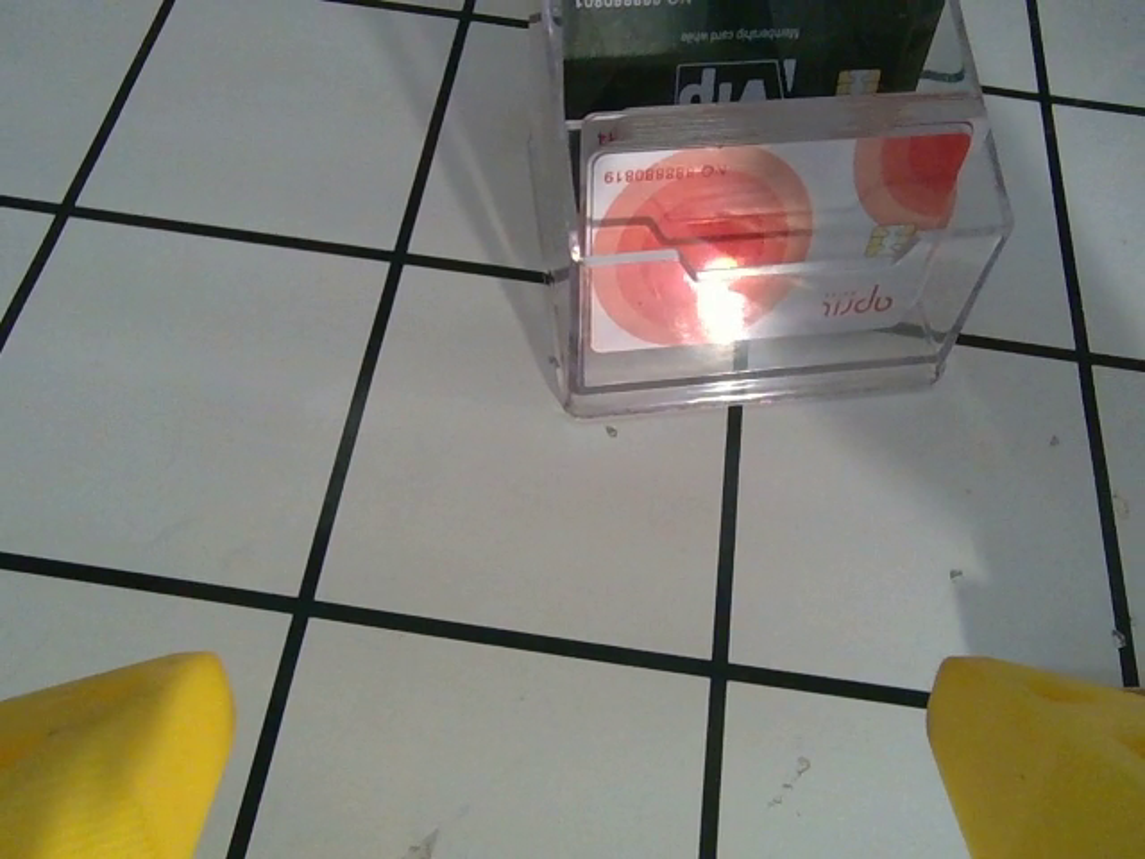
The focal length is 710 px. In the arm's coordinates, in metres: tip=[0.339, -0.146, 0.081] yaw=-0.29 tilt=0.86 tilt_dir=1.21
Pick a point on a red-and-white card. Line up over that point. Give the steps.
Red-and-white card: pixel (788, 235)
Going straight down, the gripper lands at: (552, 707)
Error right in the image ≈ 0.052 m
Error up in the image ≈ 0.102 m
Image right, in the arm's axes = (cos(yaw), sin(yaw)) = (cos(-0.29), sin(-0.29)) = (0.958, -0.286)
Image up, in the arm's axes = (-sin(yaw), cos(yaw)) = (0.286, 0.958)
Move = error right · image right + error up · image up = 0.052 · (0.958, -0.286) + 0.102 · (0.286, 0.958) = (0.079, 0.083) m
New position = tip + move = (0.339, -0.146) + (0.079, 0.083) = (0.418, -0.063) m
Length of the move = √(0.079² + 0.083²) = 0.115 m
Lined up to begin with (within 0.02 m)? 0.115 ≥ 0.02, so no
